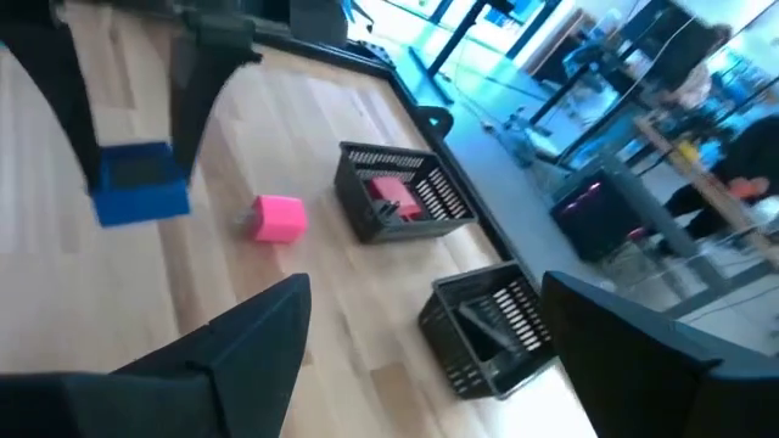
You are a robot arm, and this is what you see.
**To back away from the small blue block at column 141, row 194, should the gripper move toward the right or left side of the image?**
right

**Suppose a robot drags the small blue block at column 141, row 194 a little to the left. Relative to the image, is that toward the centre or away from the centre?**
away from the centre

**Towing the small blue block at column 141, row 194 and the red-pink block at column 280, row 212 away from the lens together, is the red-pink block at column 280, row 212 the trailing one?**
no

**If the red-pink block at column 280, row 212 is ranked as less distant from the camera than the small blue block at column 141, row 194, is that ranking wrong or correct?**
wrong

